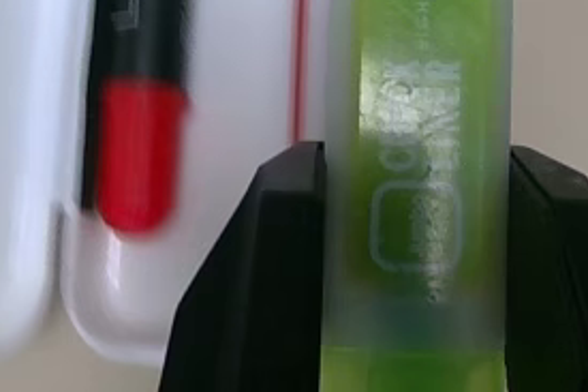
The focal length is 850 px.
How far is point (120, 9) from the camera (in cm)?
18.5
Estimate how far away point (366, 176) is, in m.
0.11
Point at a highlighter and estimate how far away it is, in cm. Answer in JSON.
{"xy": [420, 108], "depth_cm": 11.3}
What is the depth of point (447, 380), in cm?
11.1
